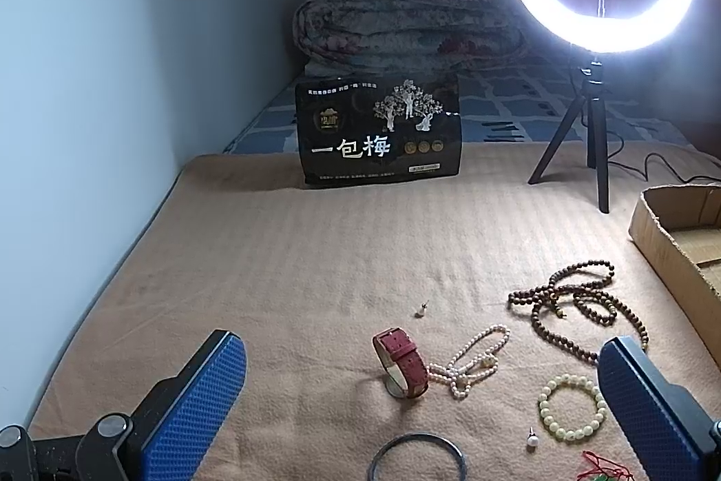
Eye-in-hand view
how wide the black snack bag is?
6.2 inches.
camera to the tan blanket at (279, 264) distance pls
18.3 inches.
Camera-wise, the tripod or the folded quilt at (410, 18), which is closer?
The tripod.
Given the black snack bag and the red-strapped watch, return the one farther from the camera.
The black snack bag.
